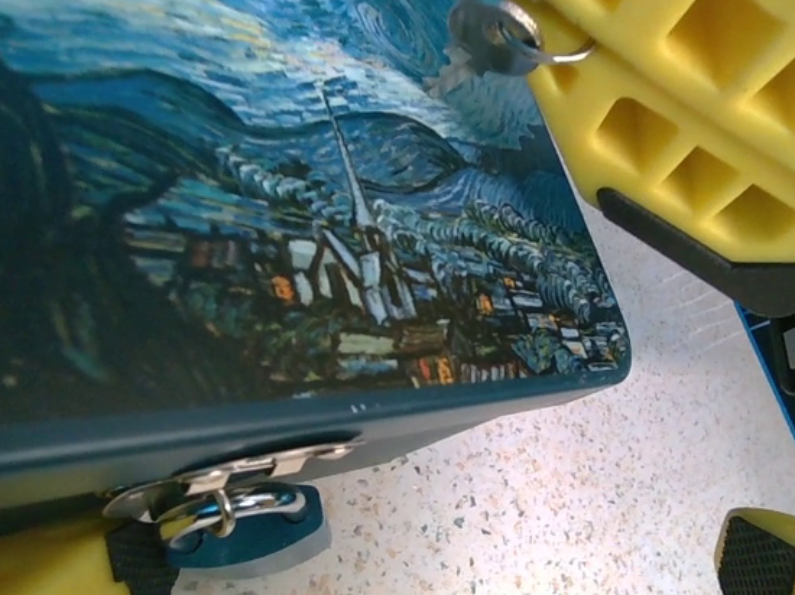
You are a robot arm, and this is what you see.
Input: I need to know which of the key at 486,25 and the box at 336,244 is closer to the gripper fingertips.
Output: the box
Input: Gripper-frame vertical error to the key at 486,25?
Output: up: 7.5 cm
